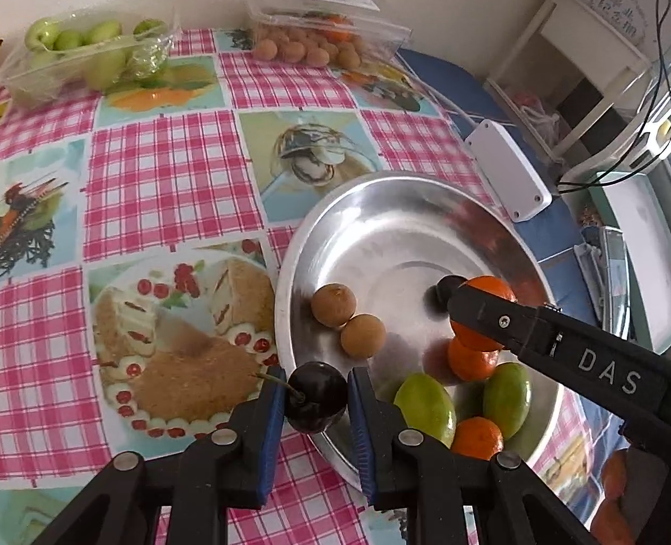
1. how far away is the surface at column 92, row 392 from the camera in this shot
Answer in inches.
It's 5.3 inches away.
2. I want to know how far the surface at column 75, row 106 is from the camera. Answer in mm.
200 millimetres from the camera.
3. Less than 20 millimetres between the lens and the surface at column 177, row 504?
no
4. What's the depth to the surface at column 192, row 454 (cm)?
6.8 centimetres from the camera.
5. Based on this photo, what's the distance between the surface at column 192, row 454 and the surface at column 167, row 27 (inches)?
12.8 inches
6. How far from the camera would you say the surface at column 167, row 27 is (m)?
Roughly 0.205 metres from the viewpoint.
